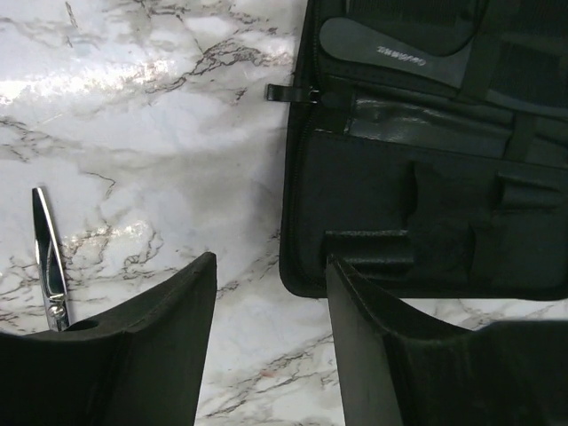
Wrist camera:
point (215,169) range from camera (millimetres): 198
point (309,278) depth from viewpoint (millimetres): 188
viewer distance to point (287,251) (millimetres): 187
